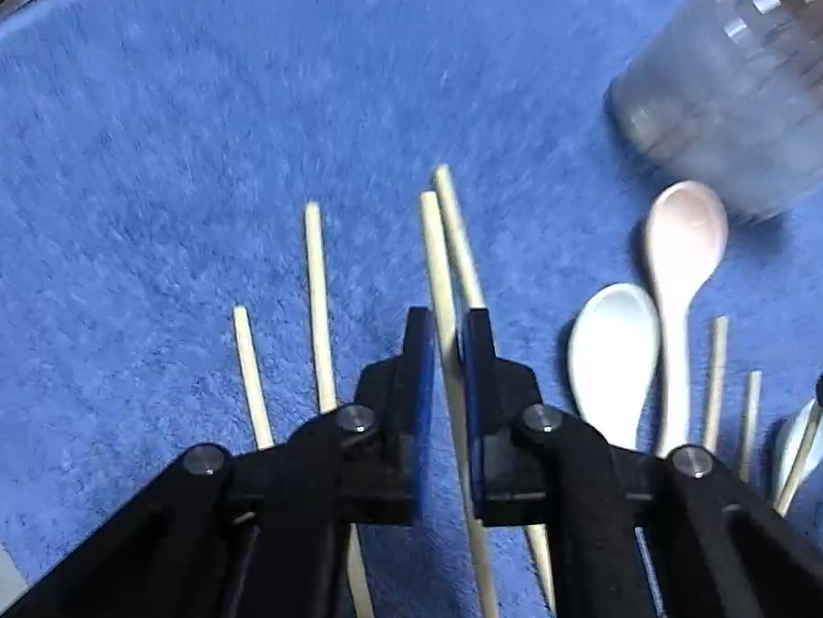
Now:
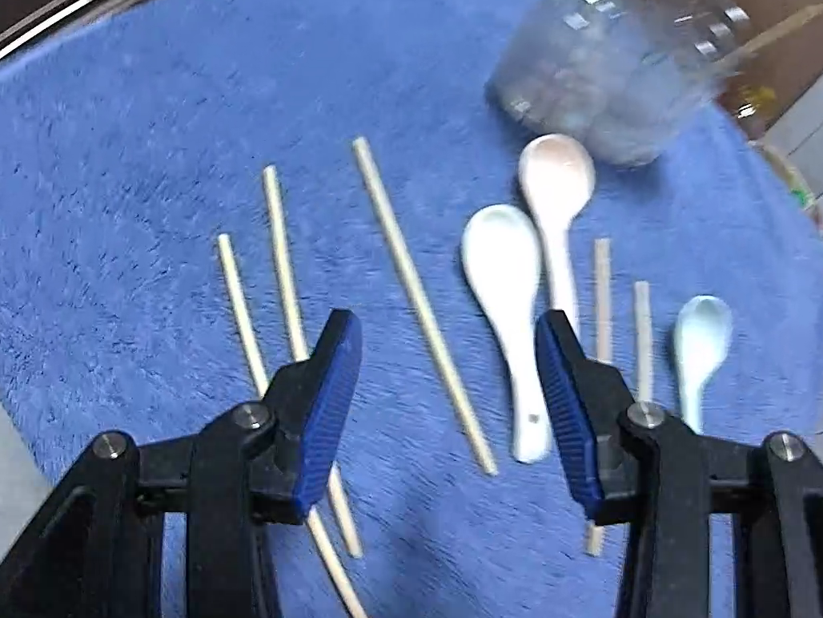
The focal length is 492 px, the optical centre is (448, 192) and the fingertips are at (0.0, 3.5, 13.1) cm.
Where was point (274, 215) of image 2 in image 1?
[315, 276]
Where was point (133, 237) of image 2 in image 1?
[118, 296]
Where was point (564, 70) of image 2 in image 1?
[715, 100]
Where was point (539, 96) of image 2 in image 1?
[675, 126]
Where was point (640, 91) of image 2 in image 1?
[802, 141]
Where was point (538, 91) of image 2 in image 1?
[675, 120]
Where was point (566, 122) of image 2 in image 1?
[701, 162]
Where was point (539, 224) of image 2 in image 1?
[660, 304]
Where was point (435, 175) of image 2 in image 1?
[536, 225]
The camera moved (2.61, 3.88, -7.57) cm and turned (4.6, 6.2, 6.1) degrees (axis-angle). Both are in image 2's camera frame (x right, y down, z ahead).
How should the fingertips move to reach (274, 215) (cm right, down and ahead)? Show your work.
Match in image 1: (315, 276)
Lens distortion: small
Without the rotation = (315, 276) rotated by (-4.6, -6.2, -6.1) degrees = (265, 339)
Parallax in y = 339 - 215 = 124 px
Pixels from centre = 339 - 192 = 147 px
Depth = (focal length × move down - pixels from centre × move ahead) / parallax = (492 × 3.88 - 147 × (-7.57)) / 124 = (1908.96 - (-1112.79)) / 124 = 3021.75 / 124 = 24.4 cm
Right of the camera ≈ -9.0 cm
Down from the camera ≈ 1.2 cm
Offset = (right, down, depth) - fingertips = (-9.0, 1.2, 24.4) - (0.0, 3.5, 13.1) = (-9.0, -2.3, 11.3) cm
Is that point where the fingertips would close? no
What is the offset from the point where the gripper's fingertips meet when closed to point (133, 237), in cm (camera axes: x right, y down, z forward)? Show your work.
Match in image 1: (118, 296)
Lens distortion: too large to triangulate
Depth by eye ≈ 20.1 cm
Right of the camera ≈ -15.2 cm
Down from the camera ≈ 2.2 cm
Offset = (right, down, depth) - fingertips = (-15.2, 2.2, 20.1) - (0.0, 3.5, 13.1) = (-15.2, -1.3, 7.0) cm
Is that point where the fingertips would close? no
